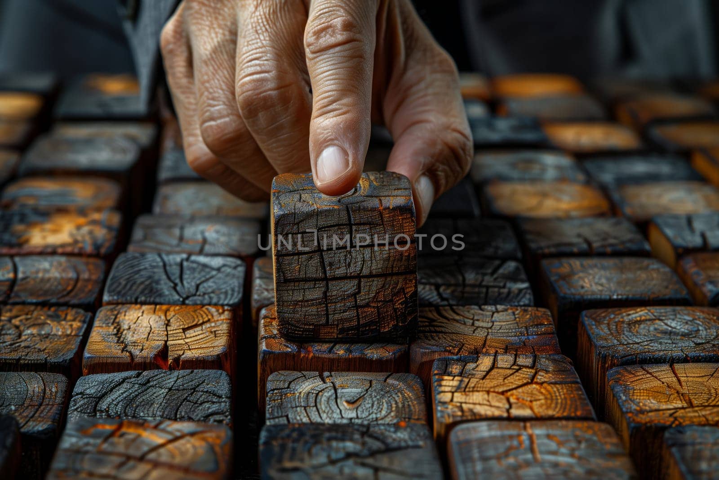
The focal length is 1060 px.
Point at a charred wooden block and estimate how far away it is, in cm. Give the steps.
Pixel: (349, 266)
Endpoints: (309, 175), (355, 339)
Size in the image = sqrt((355 - 309)^2 + (339 - 175)^2) = 170 px
Actual size: about 5.0 cm
Depth = focal length * actual size / size in the image = 1060 * 5.0 / 170 = 31.2 cm
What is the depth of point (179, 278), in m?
0.351
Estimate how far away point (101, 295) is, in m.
0.349
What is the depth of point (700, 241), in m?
0.376
